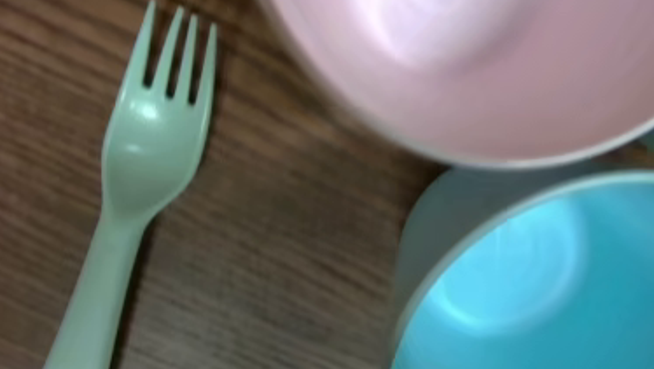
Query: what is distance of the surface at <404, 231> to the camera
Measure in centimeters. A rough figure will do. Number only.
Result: 16
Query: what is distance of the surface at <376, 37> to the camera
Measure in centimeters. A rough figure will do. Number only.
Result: 15
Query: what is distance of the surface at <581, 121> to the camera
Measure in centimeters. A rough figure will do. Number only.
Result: 8
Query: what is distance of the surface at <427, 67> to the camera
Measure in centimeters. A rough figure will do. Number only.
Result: 15
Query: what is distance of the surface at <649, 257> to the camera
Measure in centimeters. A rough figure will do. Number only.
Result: 12
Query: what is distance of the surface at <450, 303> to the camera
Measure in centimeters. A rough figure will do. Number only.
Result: 16
